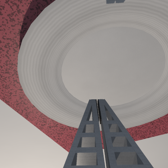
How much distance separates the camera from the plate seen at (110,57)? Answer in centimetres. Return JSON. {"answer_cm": 17.4}
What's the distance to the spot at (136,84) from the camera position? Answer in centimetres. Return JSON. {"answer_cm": 20.3}
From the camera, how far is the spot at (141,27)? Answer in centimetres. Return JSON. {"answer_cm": 15.2}
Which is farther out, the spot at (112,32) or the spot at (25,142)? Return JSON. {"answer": "spot at (25,142)"}
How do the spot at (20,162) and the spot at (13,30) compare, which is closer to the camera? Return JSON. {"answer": "spot at (13,30)"}
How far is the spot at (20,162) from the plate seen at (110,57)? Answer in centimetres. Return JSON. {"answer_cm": 30.8}
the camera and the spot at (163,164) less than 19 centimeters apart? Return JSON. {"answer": false}
